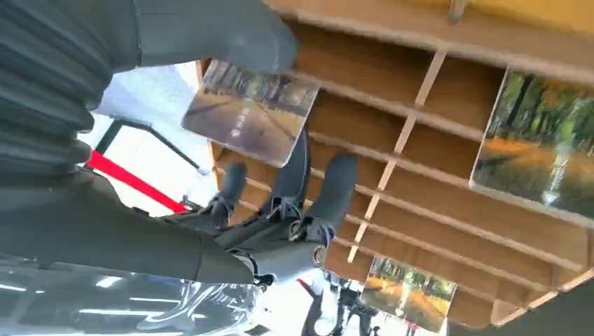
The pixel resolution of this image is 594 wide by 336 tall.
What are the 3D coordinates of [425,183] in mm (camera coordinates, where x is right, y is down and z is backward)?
(70, 7, -166)

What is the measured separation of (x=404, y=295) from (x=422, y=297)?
0.011 m

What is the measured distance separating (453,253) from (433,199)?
0.036m

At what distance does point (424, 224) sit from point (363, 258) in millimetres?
56

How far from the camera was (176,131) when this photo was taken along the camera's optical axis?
3185 mm

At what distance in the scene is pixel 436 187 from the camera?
0.164 m

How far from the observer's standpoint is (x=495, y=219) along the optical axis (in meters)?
0.154

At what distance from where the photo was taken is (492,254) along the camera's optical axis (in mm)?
169

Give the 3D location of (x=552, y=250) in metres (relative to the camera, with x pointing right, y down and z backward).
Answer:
(0.123, 0.039, -0.145)

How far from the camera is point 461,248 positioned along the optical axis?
6.75 inches

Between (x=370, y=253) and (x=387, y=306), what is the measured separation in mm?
41

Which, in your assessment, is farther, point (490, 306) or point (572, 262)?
point (490, 306)

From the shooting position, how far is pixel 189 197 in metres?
4.238

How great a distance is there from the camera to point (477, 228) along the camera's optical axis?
0.501 ft

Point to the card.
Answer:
(249, 110)

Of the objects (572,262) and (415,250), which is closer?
(572,262)

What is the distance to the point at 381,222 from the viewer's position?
182 millimetres
